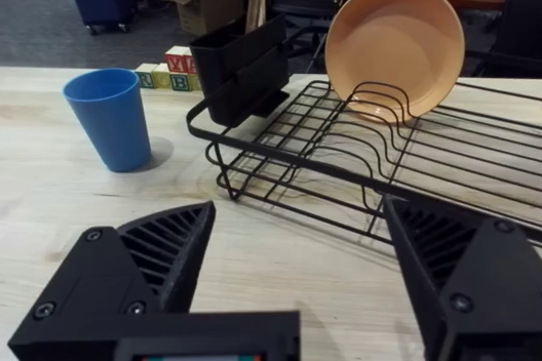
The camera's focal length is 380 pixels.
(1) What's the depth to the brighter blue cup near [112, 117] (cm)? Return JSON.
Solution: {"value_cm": 39.4}
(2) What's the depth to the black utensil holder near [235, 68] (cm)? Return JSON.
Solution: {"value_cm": 42.1}
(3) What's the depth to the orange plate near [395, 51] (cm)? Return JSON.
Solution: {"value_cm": 49.8}
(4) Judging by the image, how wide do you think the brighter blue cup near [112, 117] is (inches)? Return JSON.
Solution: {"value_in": 2.6}
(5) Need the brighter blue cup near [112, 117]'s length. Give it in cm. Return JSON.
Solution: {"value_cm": 12.1}
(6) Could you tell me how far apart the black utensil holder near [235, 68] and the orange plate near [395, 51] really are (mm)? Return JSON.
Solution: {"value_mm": 219}
